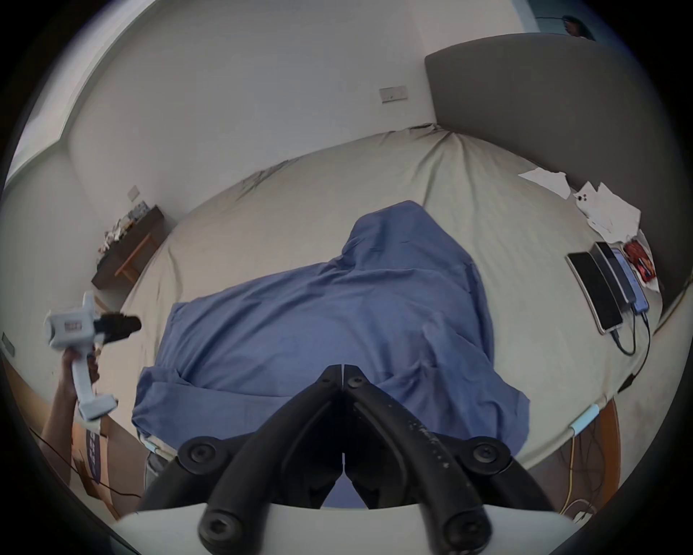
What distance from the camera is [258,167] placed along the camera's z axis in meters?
1.186

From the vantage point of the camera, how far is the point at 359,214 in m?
0.460

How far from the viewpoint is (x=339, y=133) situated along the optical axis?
3.592ft

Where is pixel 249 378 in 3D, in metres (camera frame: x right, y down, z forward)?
(-0.136, 0.141, 0.245)

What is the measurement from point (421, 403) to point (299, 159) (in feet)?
4.287

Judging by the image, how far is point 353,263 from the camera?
340 mm

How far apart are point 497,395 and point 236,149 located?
63.36 inches

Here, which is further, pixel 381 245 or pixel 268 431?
pixel 381 245

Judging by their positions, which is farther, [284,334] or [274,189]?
[274,189]

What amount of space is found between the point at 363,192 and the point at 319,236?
0.656 ft

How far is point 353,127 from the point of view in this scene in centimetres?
107.3

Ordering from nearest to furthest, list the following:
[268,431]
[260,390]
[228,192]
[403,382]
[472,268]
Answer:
[268,431]
[403,382]
[260,390]
[472,268]
[228,192]

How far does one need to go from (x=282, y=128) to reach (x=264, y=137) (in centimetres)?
12.9

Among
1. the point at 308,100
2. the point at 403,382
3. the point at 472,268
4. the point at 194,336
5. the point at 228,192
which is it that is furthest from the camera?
the point at 228,192

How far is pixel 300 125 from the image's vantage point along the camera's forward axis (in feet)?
3.384

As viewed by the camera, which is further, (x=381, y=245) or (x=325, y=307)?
(x=381, y=245)

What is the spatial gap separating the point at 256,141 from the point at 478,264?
4.625 ft

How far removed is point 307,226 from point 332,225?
70 mm

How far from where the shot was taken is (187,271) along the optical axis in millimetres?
549

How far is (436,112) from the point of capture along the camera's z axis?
0.948 m

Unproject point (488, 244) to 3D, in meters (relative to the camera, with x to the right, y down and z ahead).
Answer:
(0.245, -0.057, 0.297)

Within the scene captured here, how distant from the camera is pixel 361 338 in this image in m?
0.248

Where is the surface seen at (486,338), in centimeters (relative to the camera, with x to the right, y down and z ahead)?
(16.5, 7.1, 20.0)
